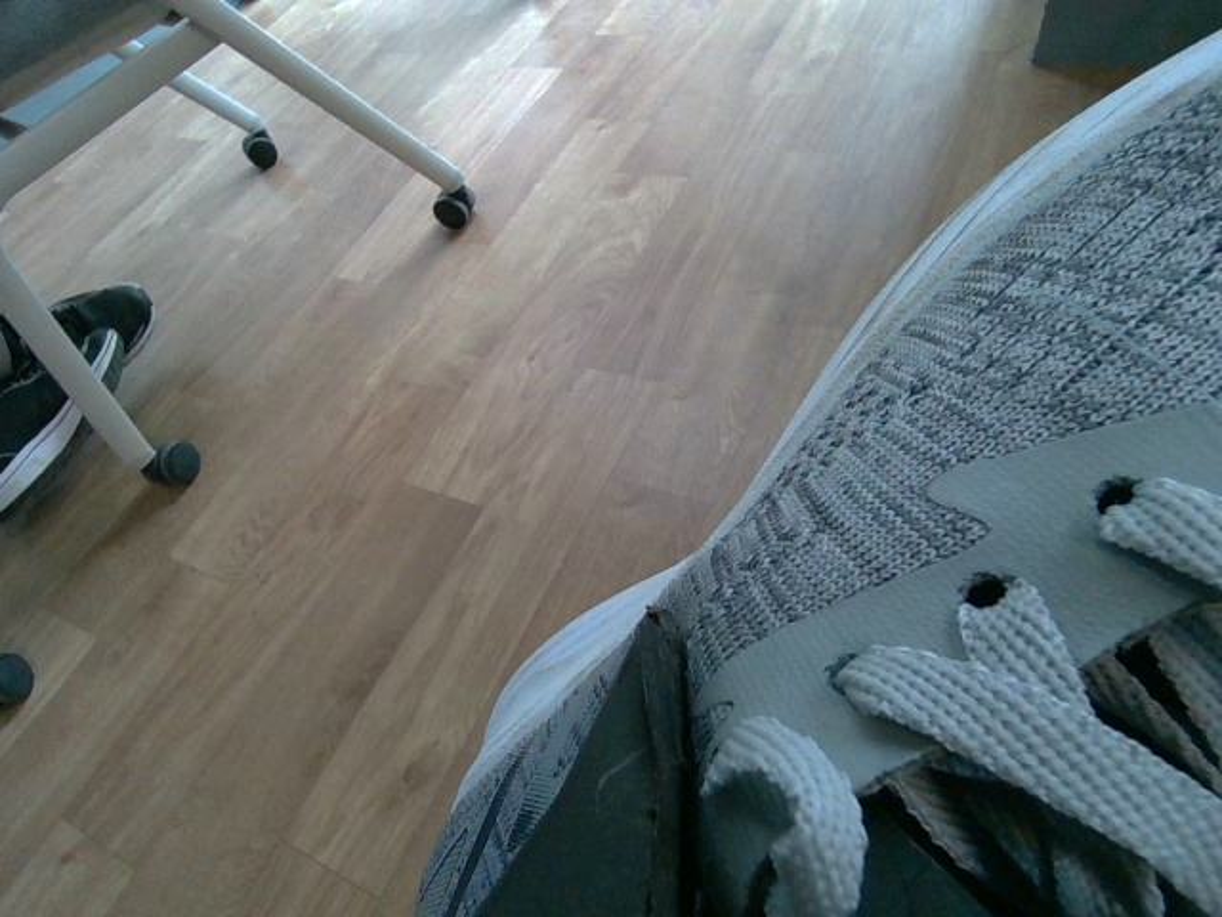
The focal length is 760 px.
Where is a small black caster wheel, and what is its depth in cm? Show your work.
Location: (176, 467)
Edge pixels: (149, 463), (199, 463)
Size in the image = 199 − 149 = 50 px
Real size ≈ 5.4 cm
Depth = focal length × real size / size in the image = 760 × 5.4 / 50 = 82.1 cm
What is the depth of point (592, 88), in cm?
115.5
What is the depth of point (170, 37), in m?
0.675
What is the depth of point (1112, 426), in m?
0.073
